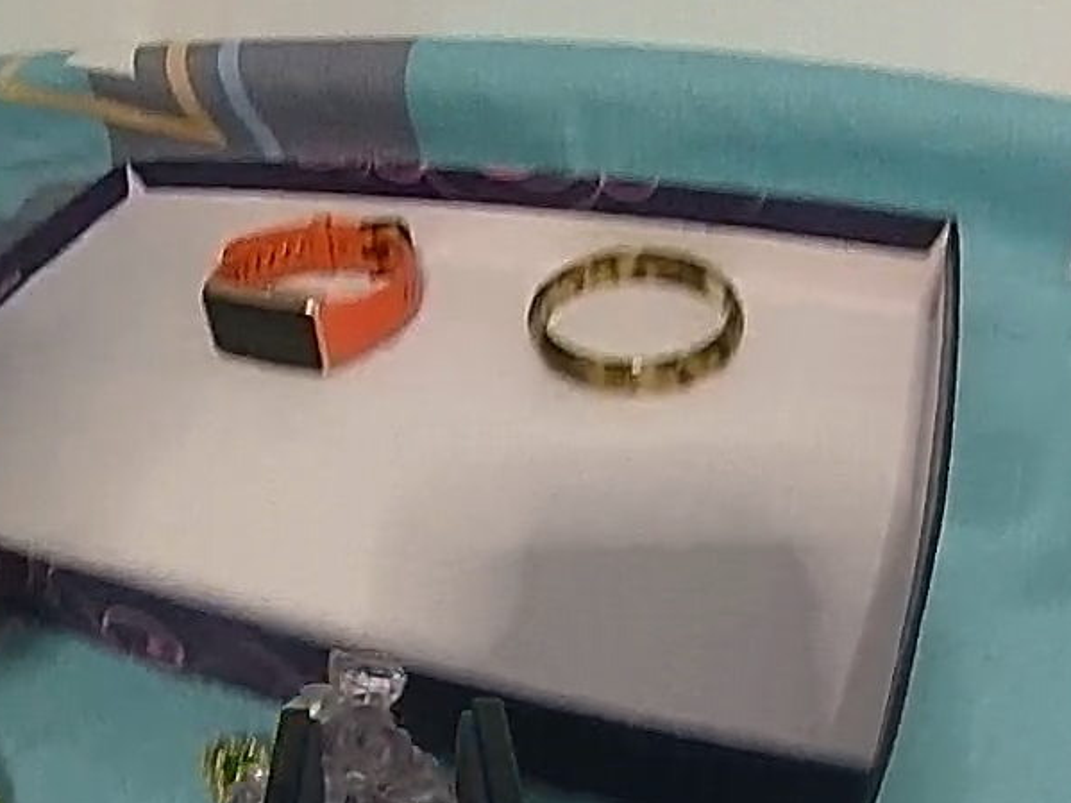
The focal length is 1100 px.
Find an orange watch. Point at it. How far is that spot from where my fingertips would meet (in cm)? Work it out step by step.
Where the fingertips would meet: pixel (390, 774), depth ~ 12.9 cm
Orange watch: pixel (261, 322), depth ~ 31.5 cm
Ahead = object depth - fingertip depth = 31.5 - 12.9 = 18.6 cm
Right of the fingertips ~ -3.6 cm
Down from the fingertips ~ -8.0 cm
Straight-line distance = sqrt(ahead**2 + right**2 + down**2) = sqrt(18.6**2 + (-3.6)**2 + (-8.0)**2) = 20.6 cm
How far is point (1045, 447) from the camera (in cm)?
24.3
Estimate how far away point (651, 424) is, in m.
0.28
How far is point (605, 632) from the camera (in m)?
0.23
